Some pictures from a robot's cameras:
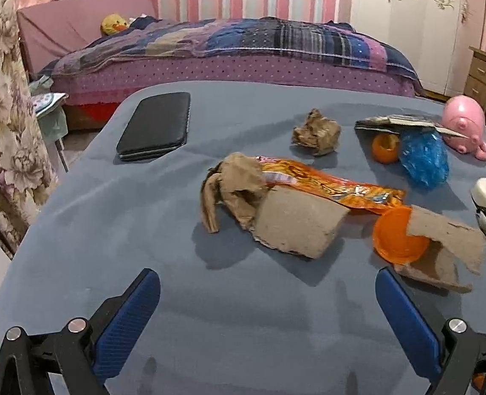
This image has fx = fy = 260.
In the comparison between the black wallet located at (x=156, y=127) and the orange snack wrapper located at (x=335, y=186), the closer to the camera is the orange snack wrapper.
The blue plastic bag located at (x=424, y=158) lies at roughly 8 inches from the camera.
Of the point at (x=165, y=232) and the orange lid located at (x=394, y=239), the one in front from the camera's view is the orange lid located at (x=394, y=239).
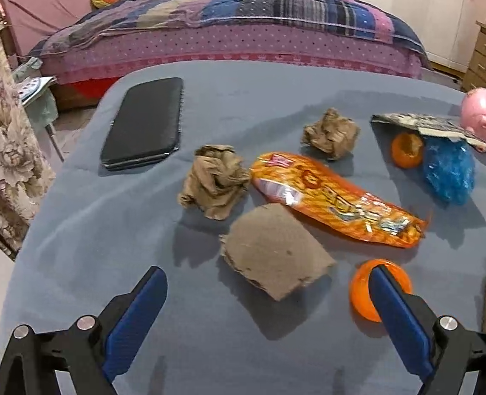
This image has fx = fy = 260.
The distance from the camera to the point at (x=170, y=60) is 42 inches.
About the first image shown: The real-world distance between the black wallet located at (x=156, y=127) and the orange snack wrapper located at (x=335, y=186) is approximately 8 inches.
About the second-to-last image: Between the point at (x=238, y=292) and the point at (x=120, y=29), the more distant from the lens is the point at (x=120, y=29).
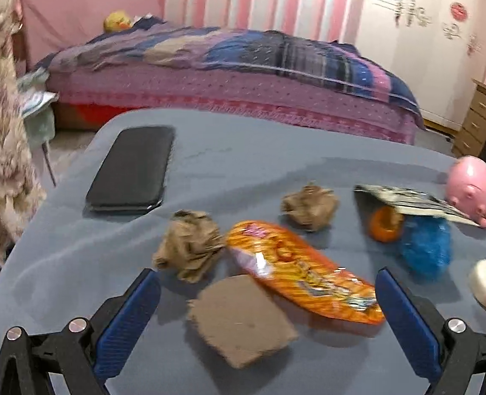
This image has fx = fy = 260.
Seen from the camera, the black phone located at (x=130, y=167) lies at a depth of 10 inches.
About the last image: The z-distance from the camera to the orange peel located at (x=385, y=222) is 9 inches.
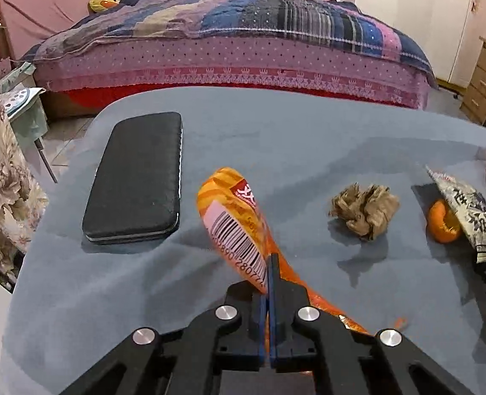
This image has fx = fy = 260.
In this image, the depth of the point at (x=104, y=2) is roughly 57 inches.
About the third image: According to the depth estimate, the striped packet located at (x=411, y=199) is 7 inches from the camera.
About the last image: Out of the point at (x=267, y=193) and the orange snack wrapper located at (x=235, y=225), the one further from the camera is the point at (x=267, y=193).
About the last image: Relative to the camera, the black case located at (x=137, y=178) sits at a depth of 8 inches.
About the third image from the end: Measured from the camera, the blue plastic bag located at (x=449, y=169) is 6 inches away.
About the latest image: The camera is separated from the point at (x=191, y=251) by 7 inches.
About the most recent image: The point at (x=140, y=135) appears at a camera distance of 10 inches.
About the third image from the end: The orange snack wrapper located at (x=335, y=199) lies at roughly 7 inches from the camera.
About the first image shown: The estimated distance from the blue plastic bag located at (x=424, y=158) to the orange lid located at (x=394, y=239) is 4 inches.
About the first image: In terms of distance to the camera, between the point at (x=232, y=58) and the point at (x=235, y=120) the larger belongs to the point at (x=232, y=58).
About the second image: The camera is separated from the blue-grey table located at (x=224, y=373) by 5 inches.
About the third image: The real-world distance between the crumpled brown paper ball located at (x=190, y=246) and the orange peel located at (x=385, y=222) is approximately 7 inches.
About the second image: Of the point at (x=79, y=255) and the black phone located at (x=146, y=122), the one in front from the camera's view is the point at (x=79, y=255).
